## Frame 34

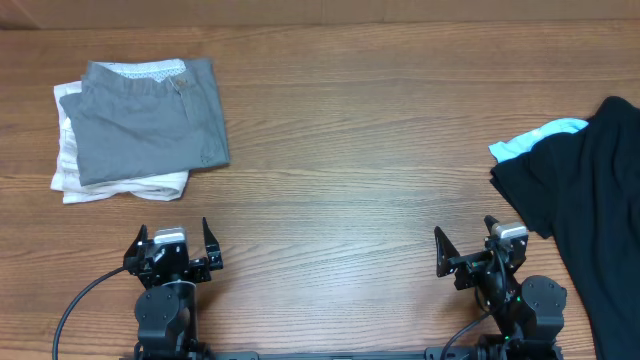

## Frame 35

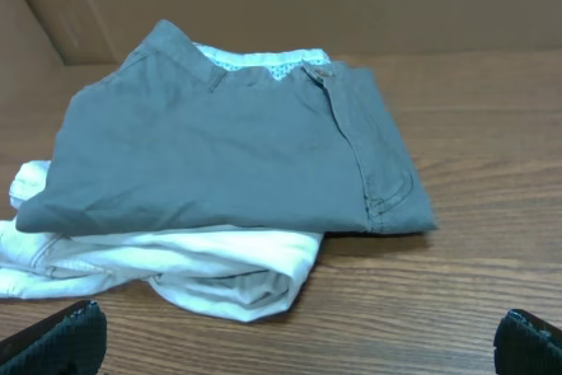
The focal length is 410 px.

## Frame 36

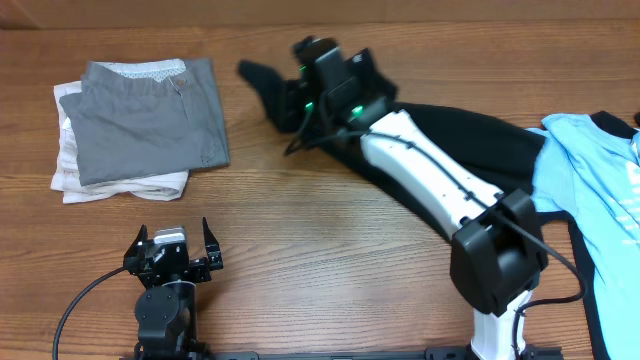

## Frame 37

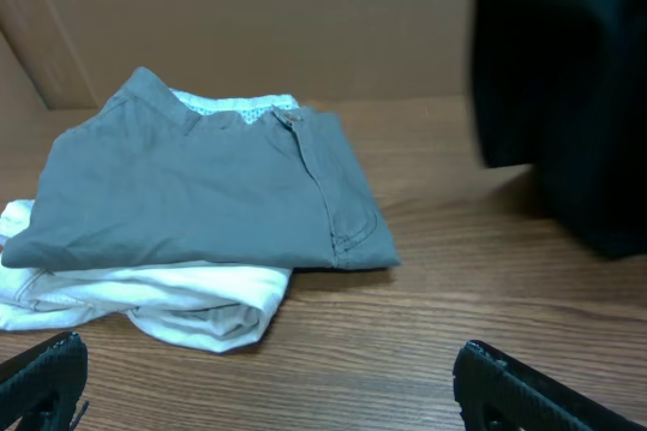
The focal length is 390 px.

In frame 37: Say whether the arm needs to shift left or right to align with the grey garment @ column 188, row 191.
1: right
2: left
2
